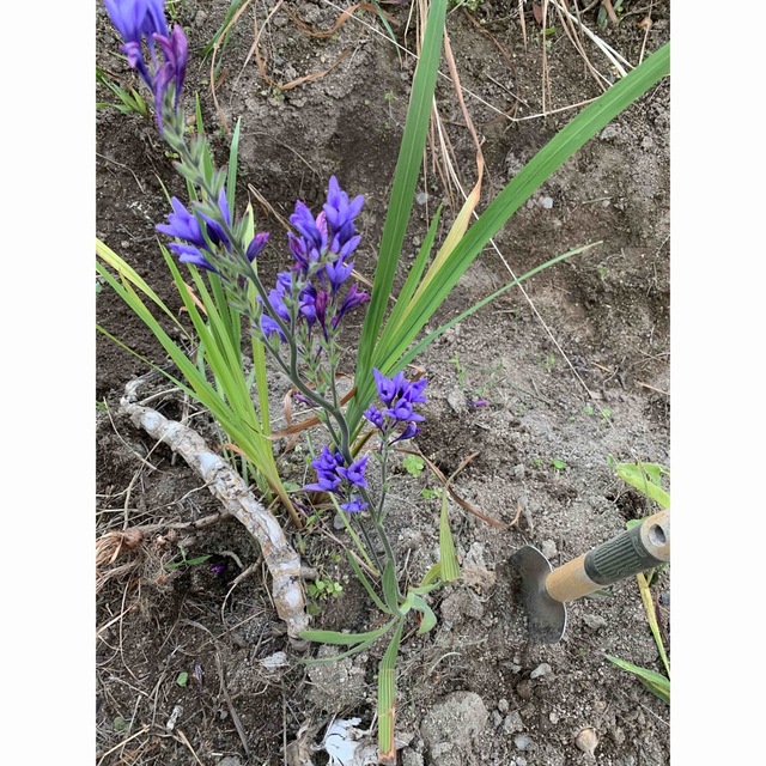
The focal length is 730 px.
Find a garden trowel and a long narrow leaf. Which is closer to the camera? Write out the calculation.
Garden trowel: at (587, 573), depth ≈ 73.6 cm
Long narrow leaf: at (492, 226), depth ≈ 61.6 cm
Compare the depths: 61.6 < 73.6
Closer: long narrow leaf
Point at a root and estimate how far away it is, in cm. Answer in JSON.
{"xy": [232, 505], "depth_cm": 82.4}
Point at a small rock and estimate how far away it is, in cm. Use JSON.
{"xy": [454, 724], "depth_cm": 79.4}
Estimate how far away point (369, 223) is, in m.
1.084
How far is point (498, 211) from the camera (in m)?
0.605
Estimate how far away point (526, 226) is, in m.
1.117
